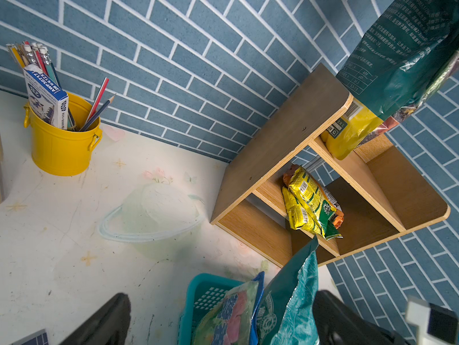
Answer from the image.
For the fingers to point straight at the yellow bag at pixel <359, 121>, how much horizontal and vertical travel is needed?
1: 22.8cm to the left, 3.0cm up
2: 22.8cm to the right, 3.0cm up
3: 22.8cm to the left, 3.0cm down
4: 22.8cm to the right, 3.0cm down
2
How far must I push the gripper forward so the fingertips line up with the basket at pixel <208, 288>?
1: 7.8cm
2: 1.8cm
3: 16.4cm
4: 3.8cm
3
How far ahead along the tool axis is the yellow bag at pixel <359, 121> from the TCP?
1: 26.8cm
2: 18.6cm
1
Sideways move to line up with the basket at pixel <208, 288>, please.
1: 2.5cm to the left
2: 2.5cm to the right
1
